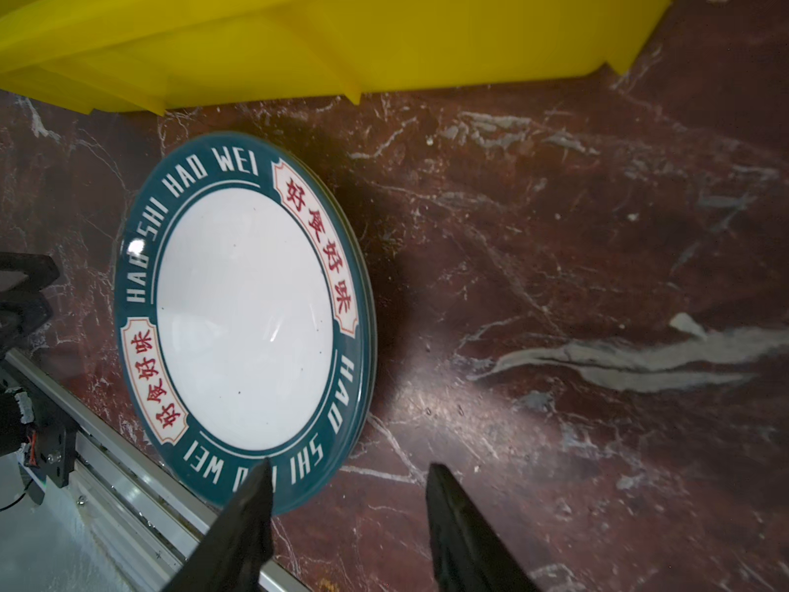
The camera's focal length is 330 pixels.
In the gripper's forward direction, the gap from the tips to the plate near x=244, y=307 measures 4.7 inches.
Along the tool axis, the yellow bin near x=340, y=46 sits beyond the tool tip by 3.2 inches.
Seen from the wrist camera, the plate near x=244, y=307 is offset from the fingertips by 2.4 inches to the left.
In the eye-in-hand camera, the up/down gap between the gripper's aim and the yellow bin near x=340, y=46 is 4.2 inches up.
